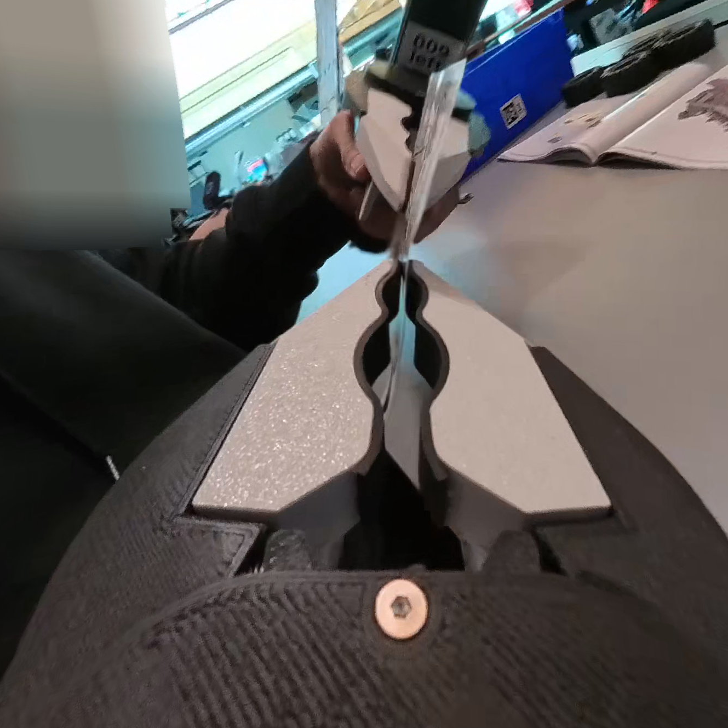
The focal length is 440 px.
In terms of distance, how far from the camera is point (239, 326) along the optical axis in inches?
15.02

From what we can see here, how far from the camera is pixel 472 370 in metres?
0.09

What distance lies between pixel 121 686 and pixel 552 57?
0.71 meters

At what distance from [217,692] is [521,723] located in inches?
1.16

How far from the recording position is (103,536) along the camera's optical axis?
0.223ft

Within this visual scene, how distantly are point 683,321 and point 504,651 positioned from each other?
6.91 inches

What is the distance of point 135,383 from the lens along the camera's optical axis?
0.25 meters

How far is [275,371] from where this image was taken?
3.57 inches

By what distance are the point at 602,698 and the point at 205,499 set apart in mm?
54

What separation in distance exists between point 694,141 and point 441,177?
0.683 feet

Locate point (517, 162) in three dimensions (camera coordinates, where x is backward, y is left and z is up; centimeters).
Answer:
(-45.9, -17.6, 23.2)

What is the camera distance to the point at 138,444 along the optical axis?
0.23 meters

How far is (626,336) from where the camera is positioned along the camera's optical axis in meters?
0.18

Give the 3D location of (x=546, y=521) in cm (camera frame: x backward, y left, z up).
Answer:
(-6.5, -2.7, -2.2)

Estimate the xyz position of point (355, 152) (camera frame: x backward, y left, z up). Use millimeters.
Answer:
(-241, 4, 125)

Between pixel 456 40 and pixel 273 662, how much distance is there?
0.31 m

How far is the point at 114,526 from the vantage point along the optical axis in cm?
6.9

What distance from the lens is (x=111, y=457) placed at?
0.712 ft
